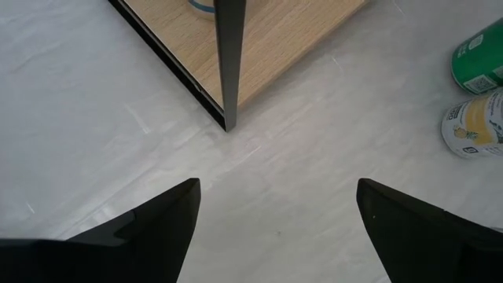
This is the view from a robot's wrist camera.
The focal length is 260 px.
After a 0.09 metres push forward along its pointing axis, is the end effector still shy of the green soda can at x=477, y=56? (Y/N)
Y
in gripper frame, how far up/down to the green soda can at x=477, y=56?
up 0.052 metres
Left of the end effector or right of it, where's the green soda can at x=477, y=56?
right
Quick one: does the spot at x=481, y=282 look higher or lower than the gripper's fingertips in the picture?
lower
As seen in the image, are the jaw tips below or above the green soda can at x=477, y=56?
below
